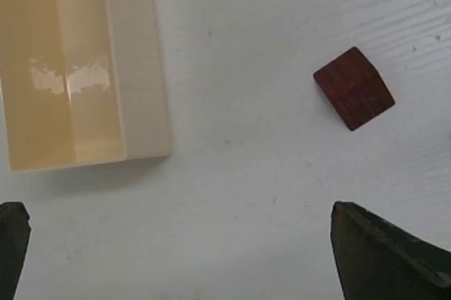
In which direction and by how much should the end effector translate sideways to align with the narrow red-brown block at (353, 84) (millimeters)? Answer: Right by 93 millimeters.
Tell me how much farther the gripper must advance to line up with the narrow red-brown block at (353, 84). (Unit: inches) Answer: 4.9 inches.
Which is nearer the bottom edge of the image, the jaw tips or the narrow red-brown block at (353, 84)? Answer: The jaw tips.
